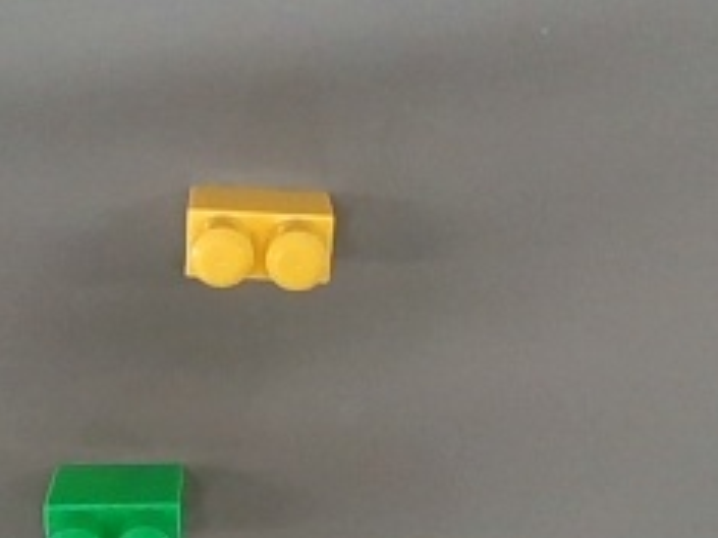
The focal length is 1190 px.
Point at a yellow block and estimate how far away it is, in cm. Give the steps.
Location: (249, 233)
Edge pixels: (189, 235), (332, 241)
Apparent size = sqrt((332 - 189)**2 + (241 - 235)**2) = 143 px
Real size ~ 6.0 cm
Distance = focal length * real size / apparent size = 1190 * 6.0 / 143 = 49.9 cm
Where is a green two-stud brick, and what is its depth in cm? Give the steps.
Location: (108, 515)
Edge pixels: (44, 521), (181, 521)
Apparent size = 181 - 44 = 137 px
Real size ~ 6.3 cm
Distance = focal length * real size / apparent size = 1190 * 6.3 / 137 = 54.7 cm
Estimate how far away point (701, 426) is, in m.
0.59
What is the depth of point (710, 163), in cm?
54.5
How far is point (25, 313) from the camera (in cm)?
55.1
